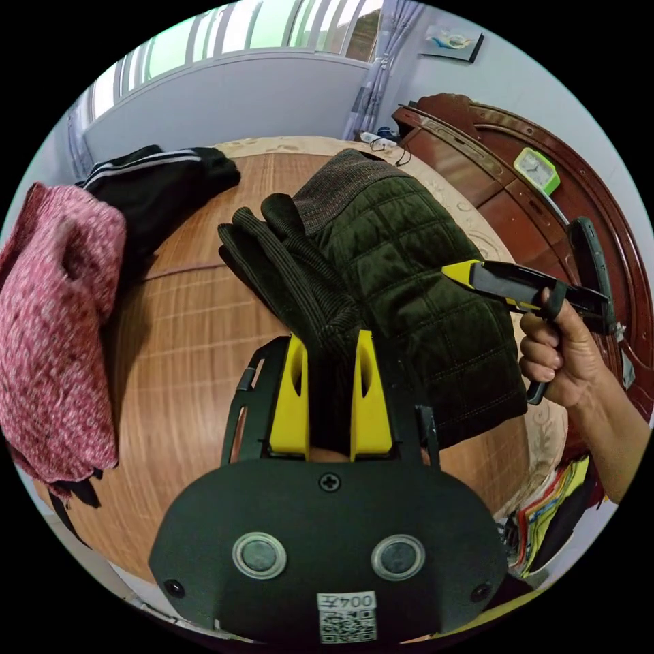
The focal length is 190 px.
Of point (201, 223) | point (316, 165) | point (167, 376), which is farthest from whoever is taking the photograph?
point (316, 165)

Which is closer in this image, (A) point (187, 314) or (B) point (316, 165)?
(A) point (187, 314)

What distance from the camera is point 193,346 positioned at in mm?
310

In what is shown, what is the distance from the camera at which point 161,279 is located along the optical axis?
1.100 feet

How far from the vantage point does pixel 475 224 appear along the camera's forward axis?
545mm

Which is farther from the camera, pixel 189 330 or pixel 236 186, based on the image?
pixel 236 186

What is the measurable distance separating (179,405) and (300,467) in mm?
353

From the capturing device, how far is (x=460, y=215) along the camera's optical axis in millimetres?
576

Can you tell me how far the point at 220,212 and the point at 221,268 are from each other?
0.723 feet

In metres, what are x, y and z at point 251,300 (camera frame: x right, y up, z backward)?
(-0.155, 0.068, -0.361)

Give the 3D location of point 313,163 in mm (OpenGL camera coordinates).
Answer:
(-65, 703, -607)

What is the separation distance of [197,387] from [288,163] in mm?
845

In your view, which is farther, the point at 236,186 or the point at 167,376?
the point at 236,186

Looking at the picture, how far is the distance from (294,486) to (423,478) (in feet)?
0.130

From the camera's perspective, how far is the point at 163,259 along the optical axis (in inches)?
13.76

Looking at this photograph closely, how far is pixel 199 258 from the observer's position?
1.201 feet

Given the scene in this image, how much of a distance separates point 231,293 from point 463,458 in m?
0.627

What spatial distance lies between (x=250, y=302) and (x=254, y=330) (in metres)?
0.060

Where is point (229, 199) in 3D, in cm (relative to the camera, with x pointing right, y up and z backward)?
(-30.7, 40.9, -45.4)

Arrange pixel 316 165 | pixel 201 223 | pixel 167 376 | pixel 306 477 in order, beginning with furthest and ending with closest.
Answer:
1. pixel 316 165
2. pixel 201 223
3. pixel 167 376
4. pixel 306 477

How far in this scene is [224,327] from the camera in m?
0.334

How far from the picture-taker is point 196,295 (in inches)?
13.46

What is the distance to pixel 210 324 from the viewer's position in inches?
12.98
